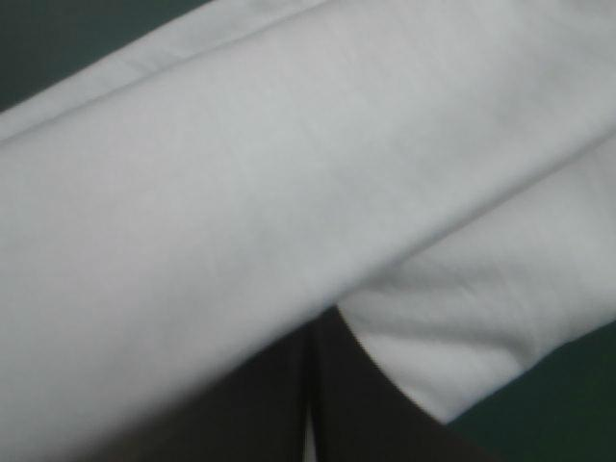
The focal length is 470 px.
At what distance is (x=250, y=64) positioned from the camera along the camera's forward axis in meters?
0.120

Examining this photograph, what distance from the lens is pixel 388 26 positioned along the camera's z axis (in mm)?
129

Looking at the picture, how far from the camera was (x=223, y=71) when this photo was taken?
0.119 m

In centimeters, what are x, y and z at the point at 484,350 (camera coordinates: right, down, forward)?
(5.0, 4.0, 13.3)

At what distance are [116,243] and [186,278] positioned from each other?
0.017m

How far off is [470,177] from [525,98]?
30 mm

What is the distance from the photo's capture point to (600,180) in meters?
0.143

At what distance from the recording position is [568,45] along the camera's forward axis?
14.1cm

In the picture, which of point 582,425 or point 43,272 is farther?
point 582,425

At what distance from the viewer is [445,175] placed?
0.124 m

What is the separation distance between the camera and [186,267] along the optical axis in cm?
10.9

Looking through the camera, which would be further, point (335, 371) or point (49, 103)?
point (49, 103)

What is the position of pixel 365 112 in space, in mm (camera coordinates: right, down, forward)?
(16, -25, 123)

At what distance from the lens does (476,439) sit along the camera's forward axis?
0.444ft

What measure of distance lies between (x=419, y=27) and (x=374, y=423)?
0.344ft

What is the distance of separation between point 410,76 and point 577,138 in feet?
0.164

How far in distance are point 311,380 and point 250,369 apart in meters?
0.022

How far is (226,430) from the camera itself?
0.066m

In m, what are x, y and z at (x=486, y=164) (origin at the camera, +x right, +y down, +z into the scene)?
(0.048, -0.011, 0.127)

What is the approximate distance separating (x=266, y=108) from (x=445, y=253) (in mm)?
62
